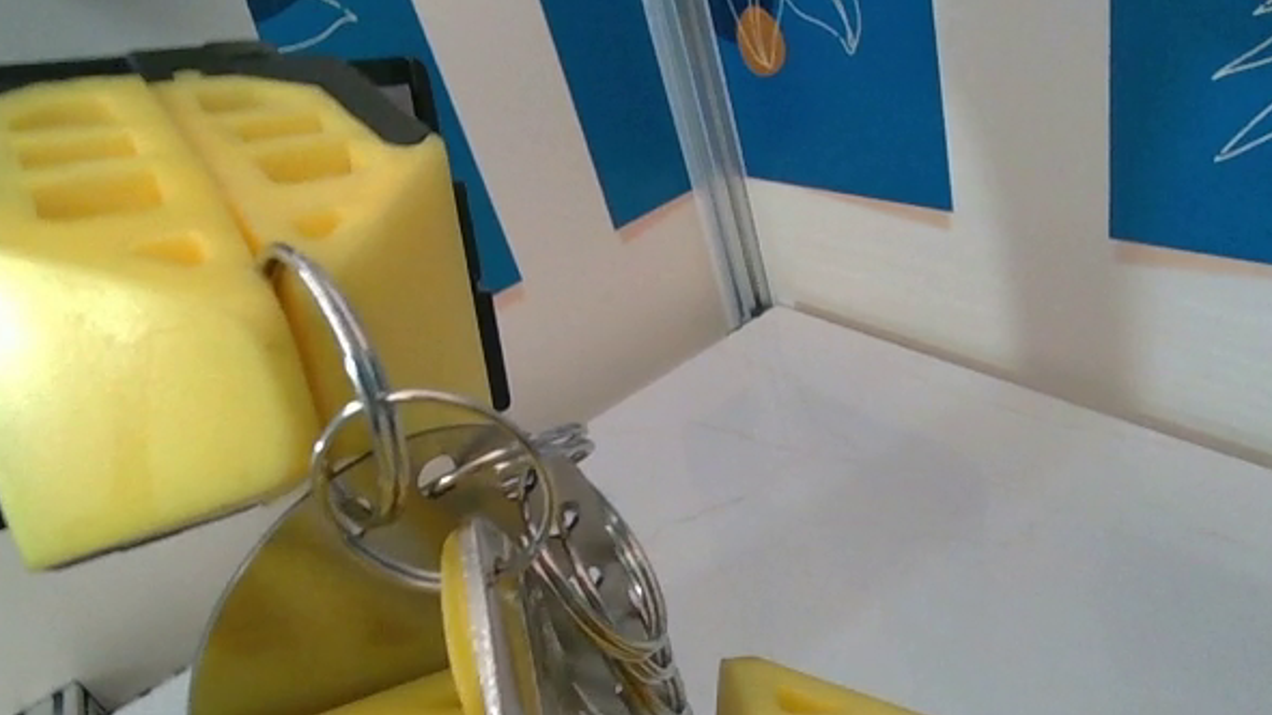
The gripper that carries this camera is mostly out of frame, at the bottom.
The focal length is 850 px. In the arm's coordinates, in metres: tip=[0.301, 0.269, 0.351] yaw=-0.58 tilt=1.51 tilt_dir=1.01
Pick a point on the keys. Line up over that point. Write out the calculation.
Keys: at (489, 662)
Where the gripper would land: (629, 694)
Error right in the image ≈ -0.004 m
Error up in the image ≈ -0.016 m (measured parallel to the ground, though from here the point appears above the landing spot)
Image right, in the arm's axes = (cos(yaw), sin(yaw)) = (cos(-0.58), sin(-0.58)) = (0.836, -0.548)
Image up, in the arm's axes = (-sin(yaw), cos(yaw)) = (0.548, 0.836)
Move = error right · image right + error up · image up = -0.004 · (0.836, -0.548) + (-0.016) · (0.548, 0.836) = (-0.012, -0.011) m
New position = tip + move = (0.301, 0.269) + (-0.012, -0.011) = (0.289, 0.258) m
Distance to move = √((-0.012)² + (-0.011)²) = 0.016 m
Lined up to begin with (within 0.02 m)? 0.016 < 0.02, so yes
